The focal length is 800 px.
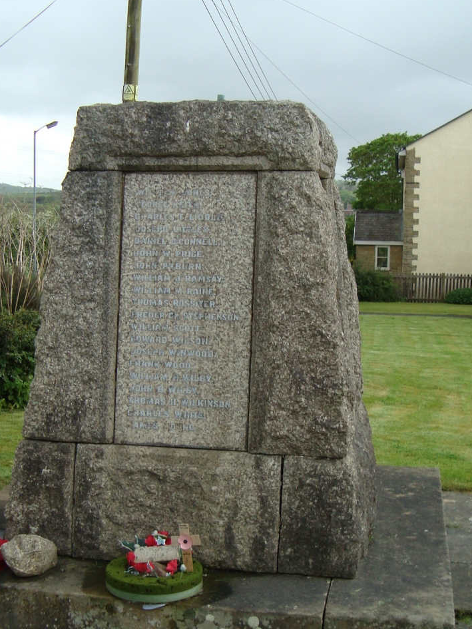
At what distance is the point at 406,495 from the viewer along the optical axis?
393 cm

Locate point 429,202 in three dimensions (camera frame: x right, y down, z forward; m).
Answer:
(7.64, -4.41, 32.57)

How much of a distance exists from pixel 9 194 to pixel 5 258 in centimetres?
453

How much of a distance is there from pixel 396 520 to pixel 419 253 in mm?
30530

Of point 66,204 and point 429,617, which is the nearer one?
point 429,617

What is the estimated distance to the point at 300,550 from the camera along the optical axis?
9.35 ft

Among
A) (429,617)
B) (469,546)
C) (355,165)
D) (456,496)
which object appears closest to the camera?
(429,617)

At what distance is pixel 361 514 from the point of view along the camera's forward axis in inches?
117

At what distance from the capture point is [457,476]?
5.96 meters

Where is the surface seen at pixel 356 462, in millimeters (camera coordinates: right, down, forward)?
(461, 568, 3071)

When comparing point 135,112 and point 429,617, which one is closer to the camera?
point 429,617

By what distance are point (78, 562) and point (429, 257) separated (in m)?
31.5

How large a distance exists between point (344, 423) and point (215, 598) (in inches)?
29.7

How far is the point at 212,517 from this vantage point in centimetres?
289

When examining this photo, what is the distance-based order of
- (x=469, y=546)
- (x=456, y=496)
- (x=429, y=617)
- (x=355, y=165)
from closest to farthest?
(x=429, y=617) → (x=469, y=546) → (x=456, y=496) → (x=355, y=165)

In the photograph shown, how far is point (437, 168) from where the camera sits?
32.0m

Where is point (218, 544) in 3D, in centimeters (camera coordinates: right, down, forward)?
(-6, 84, 290)

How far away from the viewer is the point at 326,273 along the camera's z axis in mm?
2877

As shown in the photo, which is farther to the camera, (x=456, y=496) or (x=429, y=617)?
(x=456, y=496)

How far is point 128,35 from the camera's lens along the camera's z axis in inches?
440

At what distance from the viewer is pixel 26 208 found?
64.3 feet

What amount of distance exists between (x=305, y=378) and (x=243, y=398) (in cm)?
24

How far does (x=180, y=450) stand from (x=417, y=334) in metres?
16.1
